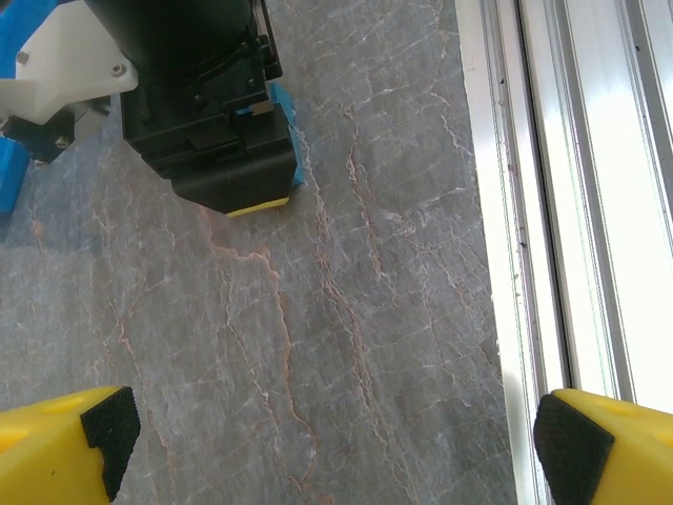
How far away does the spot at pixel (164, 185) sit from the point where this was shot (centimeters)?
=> The camera is 30.0 centimeters from the spot at pixel (164, 185).
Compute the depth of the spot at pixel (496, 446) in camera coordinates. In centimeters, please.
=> The spot at pixel (496, 446) sits about 17.9 centimeters away.
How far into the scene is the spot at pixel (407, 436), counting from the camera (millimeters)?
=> Its depth is about 195 millimeters.
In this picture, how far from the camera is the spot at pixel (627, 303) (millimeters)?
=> Estimated at 172 millimeters.
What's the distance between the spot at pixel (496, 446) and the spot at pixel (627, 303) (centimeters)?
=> It comes to 8.2 centimeters.
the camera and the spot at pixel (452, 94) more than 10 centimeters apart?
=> yes
